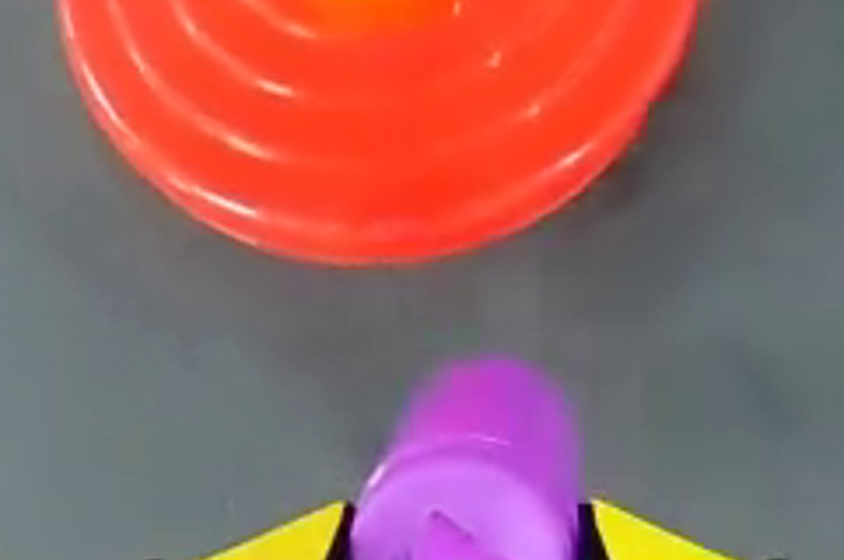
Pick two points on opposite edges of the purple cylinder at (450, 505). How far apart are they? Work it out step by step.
Actual span ~ 3.0 cm
Opposite edges: (358, 497), (574, 516)
Span in pixels = sqrt((574 - 358)**2 + (516 - 497)**2) = 217 px
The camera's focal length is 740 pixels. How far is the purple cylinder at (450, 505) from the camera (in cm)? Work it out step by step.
Distance from the camera = focal length * actual span / span in pixels = 740 * 3.0 / 217 = 10.2 cm
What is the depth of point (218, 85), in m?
0.16
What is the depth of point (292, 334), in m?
0.18
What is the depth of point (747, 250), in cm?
18.4
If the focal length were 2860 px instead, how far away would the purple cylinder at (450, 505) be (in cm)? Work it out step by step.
Distance from the camera = focal length * actual span / span in pixels = 2860 * 3.0 / 217 = 39.5 cm
